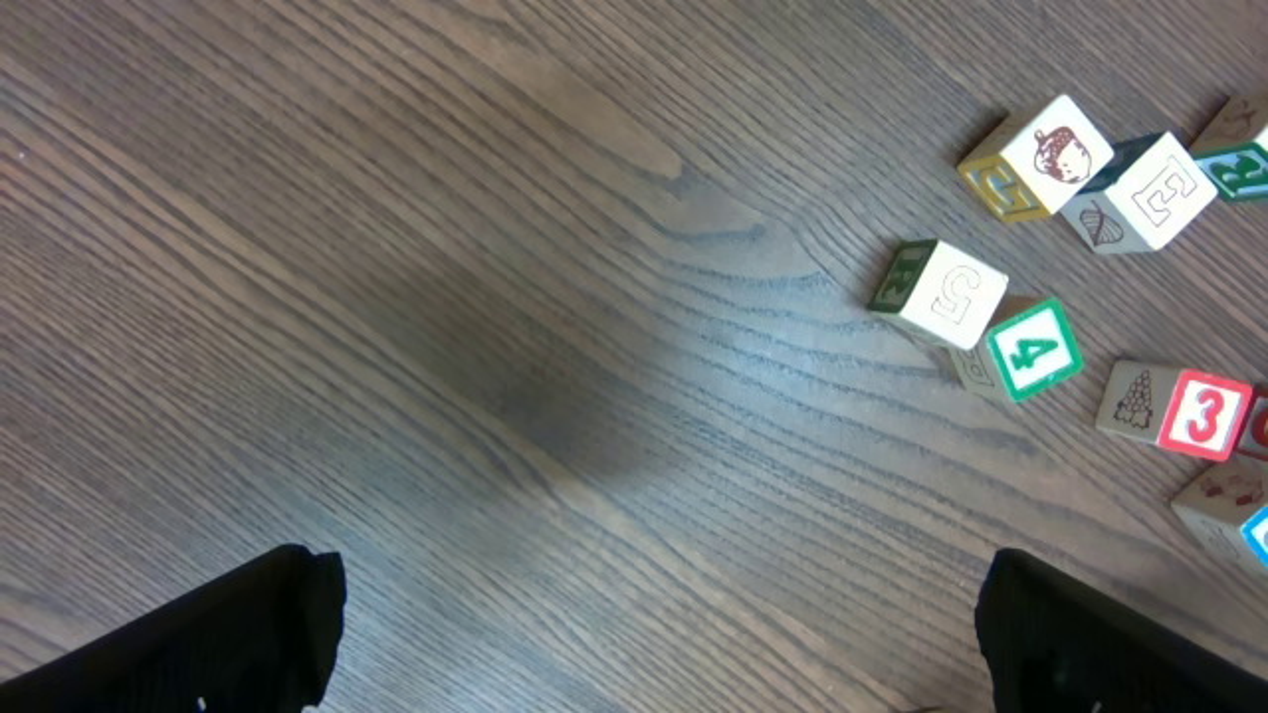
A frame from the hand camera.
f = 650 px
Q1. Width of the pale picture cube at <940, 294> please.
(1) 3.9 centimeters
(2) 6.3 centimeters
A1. (1) 3.9 centimeters

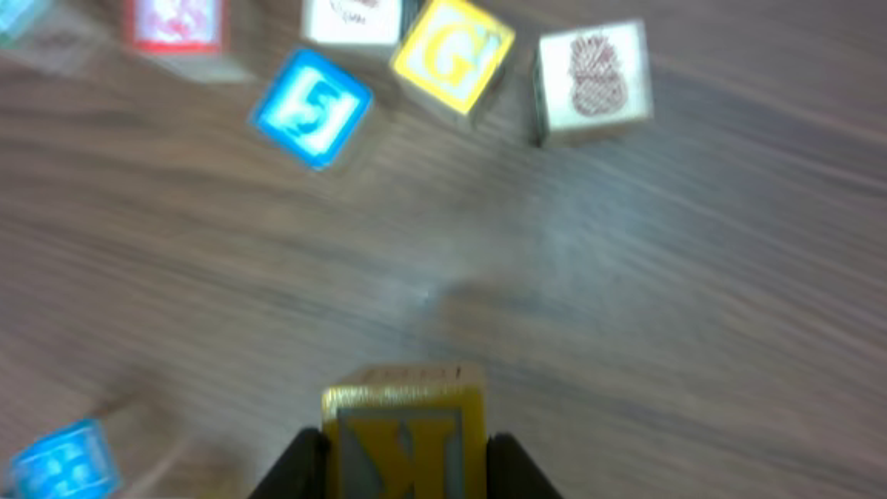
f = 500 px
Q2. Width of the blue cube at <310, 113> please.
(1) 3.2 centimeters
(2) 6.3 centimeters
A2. (1) 3.2 centimeters

